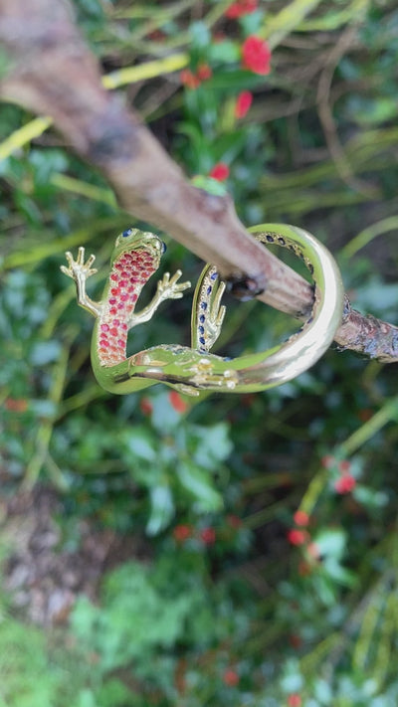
How far back from the lens is the lizard head? I need it in cm. A rough figure will do.
Answer: ~13 cm.
How far back from the lens is the lizard front leg at (81, 278)? I need it in cm. A rough figure will do.
Answer: ~14 cm.
How far back from the lens is the spot at pixel (194, 220)? I need it in cm. A rough figure will do.
Answer: ~9 cm.
How far back from the lens is the spot at pixel (149, 176)? I need it in cm. A rough figure will do.
Answer: ~9 cm.
How far back from the lens is the spot at pixel (141, 169)? I need it in cm. A rough figure will do.
Answer: ~8 cm.
How far back from the lens is the spot at pixel (33, 23)? I need it in cm. A rough figure will do.
Answer: ~8 cm.
I'm wondering how far the spot at pixel (33, 23) is from the lizard head at (138, 244). I need it in cm. A rough figure will do.
Answer: ~5 cm.
